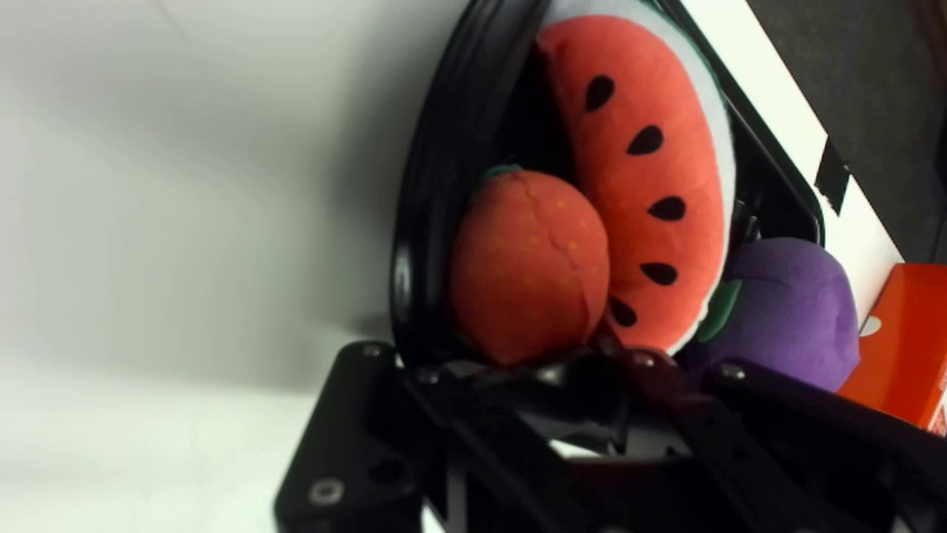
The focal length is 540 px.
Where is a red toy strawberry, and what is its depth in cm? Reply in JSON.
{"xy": [529, 258], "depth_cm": 13.3}
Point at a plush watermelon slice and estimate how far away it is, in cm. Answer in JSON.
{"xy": [666, 170], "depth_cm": 14.9}
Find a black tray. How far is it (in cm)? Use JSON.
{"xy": [453, 134], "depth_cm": 13.5}
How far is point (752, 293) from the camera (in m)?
0.23
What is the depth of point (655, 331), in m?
0.16
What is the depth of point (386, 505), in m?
0.09
